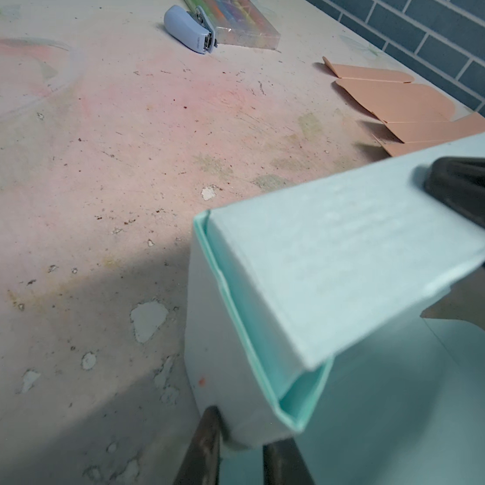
By how much, and which way, is the small blue stapler @ (x=188, y=25) off to the side of the gripper in millimetres? Reply in plain English.
Answer:
I'd say 54mm to the left.
I need the approach-axis distance from the fingertips to the small blue stapler @ (x=188, y=25). Answer in millimetres. Reply in plain English.
Answer:
Roughly 349mm ahead of the tips.
From the wrist camera's point of view, how high or low is the small blue stapler @ (x=188, y=25) relative to the gripper's aim in millimetres? Reply in plain English.
Answer:
Just 151mm up.
